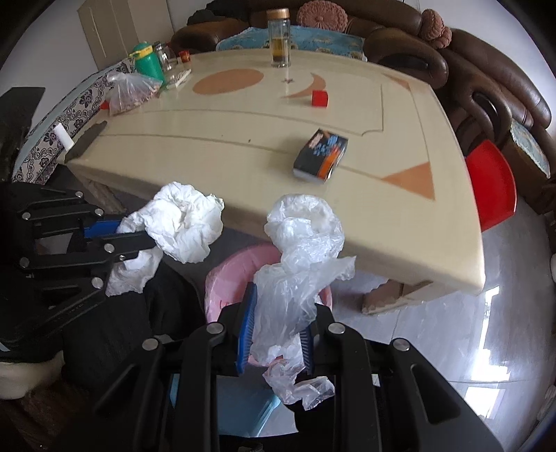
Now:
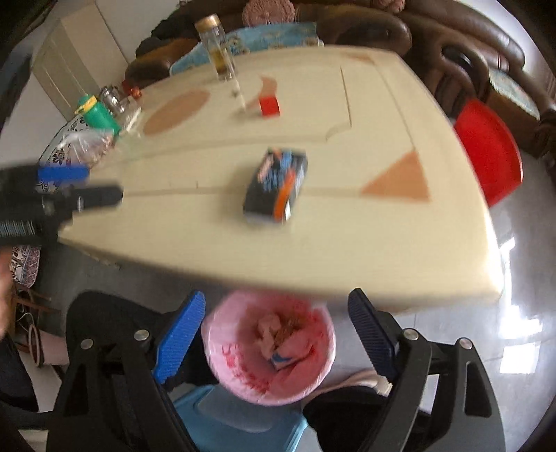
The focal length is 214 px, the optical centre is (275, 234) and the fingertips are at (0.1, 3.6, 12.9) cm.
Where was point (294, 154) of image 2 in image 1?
[340, 137]
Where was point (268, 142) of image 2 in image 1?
[315, 125]
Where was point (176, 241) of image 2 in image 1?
[225, 178]
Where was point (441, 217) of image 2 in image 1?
[441, 213]
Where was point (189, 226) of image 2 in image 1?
[239, 170]
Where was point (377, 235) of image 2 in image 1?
[391, 211]
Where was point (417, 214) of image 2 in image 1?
[423, 206]
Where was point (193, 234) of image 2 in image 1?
[242, 175]
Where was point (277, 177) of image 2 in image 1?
[325, 149]
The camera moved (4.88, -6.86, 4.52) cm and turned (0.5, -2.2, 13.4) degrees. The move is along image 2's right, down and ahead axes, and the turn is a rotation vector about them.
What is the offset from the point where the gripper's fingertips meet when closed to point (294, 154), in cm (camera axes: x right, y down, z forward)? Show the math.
Match in image 1: (340, 137)
Lens distortion: too large to triangulate
Depth by eye: about 24.8 cm
Right of the camera: about 2.3 cm
Down from the camera: about -9.8 cm
Offset = (right, down, depth) - fingertips = (2.3, -9.8, 24.8) - (0.1, 3.6, 12.9) = (2.2, -13.4, 11.9) cm
Between the fingers? no
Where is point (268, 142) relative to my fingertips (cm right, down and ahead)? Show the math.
Match in image 1: (315, 125)
Lens distortion: too large to triangulate
Depth by eye: about 30.7 cm
Right of the camera: about -1.2 cm
Down from the camera: about -14.2 cm
Offset = (right, down, depth) - fingertips = (-1.2, -14.2, 30.7) - (0.1, 3.6, 12.9) = (-1.3, -17.8, 17.8) cm
Between the fingers? no
